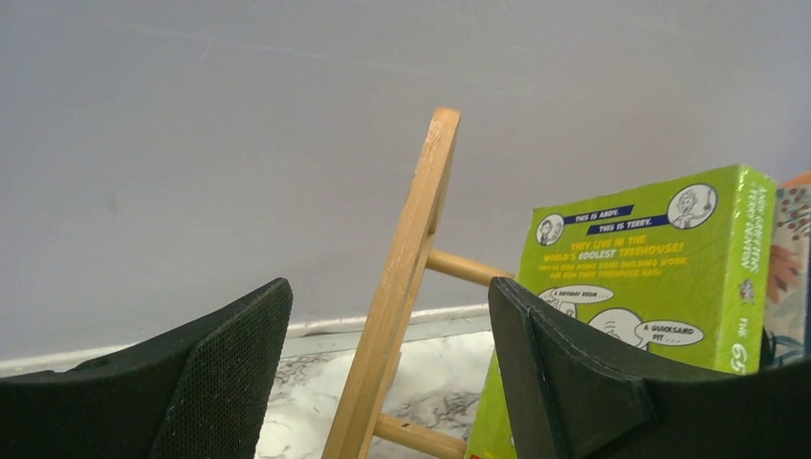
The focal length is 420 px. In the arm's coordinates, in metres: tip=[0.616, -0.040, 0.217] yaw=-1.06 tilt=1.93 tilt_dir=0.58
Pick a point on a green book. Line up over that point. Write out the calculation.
Green book: at (646, 255)
Going straight down, the gripper lands at: (384, 307)
Gap right in the picture ≈ 0.125 m
Gap up in the picture ≈ 0.047 m
Picture right, in the arm's axes = (cos(yaw), sin(yaw)) = (cos(-1.06), sin(-1.06)) = (0.489, -0.872)
Picture up, in the arm's axes = (-sin(yaw), cos(yaw)) = (0.872, 0.489)
Move = gap right * picture right + gap up * picture up = 0.125 * (0.489, -0.872) + 0.047 * (0.872, 0.489) = (0.102, -0.086) m
Goal = tip + move = (0.616, -0.040) + (0.102, -0.086) = (0.718, -0.126) m
Distance to move = sqrt(0.102^2 + (-0.086)^2) = 0.133 m
Lined up before the move (within 0.02 m)? 0.133 >= 0.02, so no
